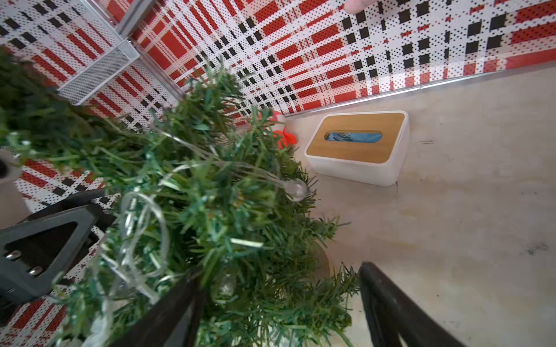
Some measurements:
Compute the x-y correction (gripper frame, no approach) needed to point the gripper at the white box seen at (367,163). right by 14.9 centimetres, down by 5.1 centimetres
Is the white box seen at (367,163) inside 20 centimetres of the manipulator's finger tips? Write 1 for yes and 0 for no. 0
